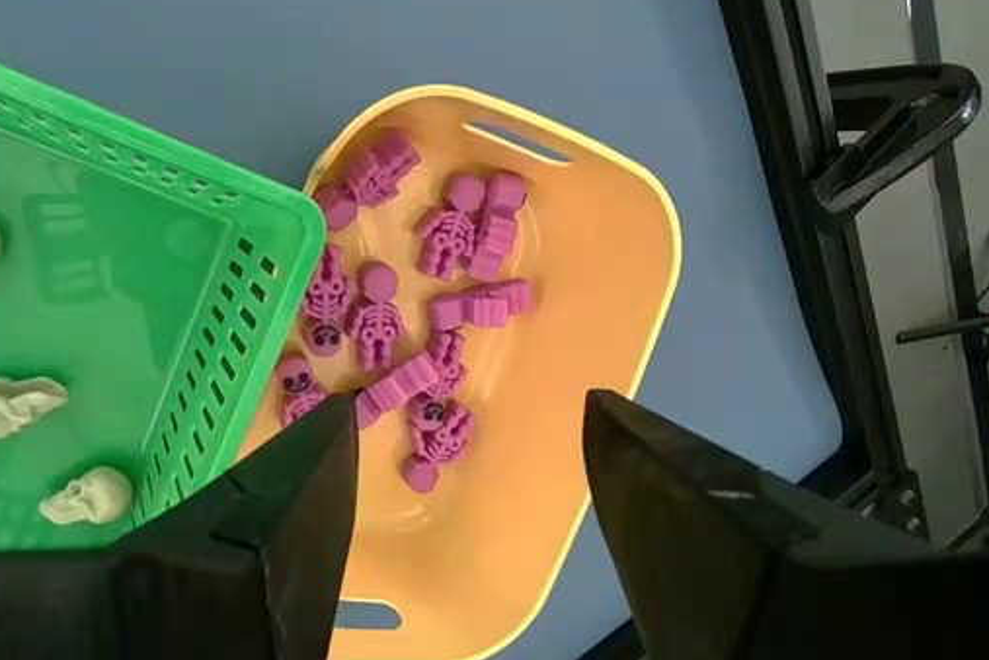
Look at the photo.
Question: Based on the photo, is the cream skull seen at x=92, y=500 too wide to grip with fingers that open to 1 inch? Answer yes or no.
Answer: no

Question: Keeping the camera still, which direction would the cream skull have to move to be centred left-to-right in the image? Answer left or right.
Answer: right

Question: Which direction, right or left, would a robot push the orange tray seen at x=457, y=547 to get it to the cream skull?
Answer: left

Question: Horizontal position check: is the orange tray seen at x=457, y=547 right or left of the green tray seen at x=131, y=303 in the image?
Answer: right

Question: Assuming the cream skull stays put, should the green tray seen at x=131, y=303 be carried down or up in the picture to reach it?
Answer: down

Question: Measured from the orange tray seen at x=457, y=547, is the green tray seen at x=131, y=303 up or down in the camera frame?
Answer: up

